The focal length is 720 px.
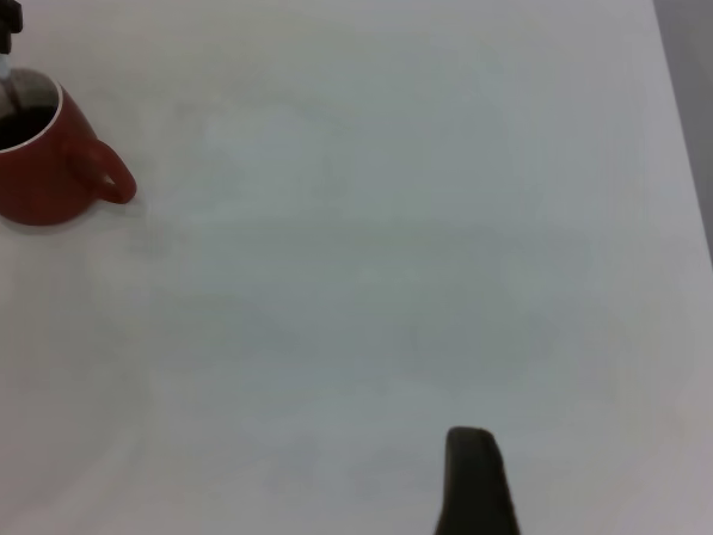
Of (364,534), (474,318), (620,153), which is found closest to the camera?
(364,534)

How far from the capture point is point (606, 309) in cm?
53.1

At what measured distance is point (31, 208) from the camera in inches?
21.11

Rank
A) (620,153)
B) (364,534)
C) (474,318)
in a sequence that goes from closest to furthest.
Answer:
1. (364,534)
2. (474,318)
3. (620,153)

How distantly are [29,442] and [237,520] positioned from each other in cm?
14.7

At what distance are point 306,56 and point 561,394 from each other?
0.362 meters

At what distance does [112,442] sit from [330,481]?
14.4 centimetres

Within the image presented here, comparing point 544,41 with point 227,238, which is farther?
point 544,41

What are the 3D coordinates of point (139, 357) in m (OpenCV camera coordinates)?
(-0.151, 0.063, 0.503)

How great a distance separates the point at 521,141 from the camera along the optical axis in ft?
1.986

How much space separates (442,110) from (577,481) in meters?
0.318

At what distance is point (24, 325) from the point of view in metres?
0.513

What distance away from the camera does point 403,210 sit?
56.8cm

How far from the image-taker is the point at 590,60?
2.140 feet

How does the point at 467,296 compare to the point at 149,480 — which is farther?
the point at 467,296

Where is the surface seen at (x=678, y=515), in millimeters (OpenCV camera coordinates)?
(202, 156, 460)

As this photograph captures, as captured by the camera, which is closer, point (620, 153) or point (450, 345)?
point (450, 345)

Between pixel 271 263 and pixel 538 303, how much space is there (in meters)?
0.198

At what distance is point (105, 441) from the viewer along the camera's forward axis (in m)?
0.473

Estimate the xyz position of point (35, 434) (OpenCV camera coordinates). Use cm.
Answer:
(-21.0, 10.9, 47.5)

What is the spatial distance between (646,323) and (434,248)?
6.31 inches

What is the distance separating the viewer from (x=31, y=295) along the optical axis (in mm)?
525

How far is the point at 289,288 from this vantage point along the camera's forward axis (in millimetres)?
532
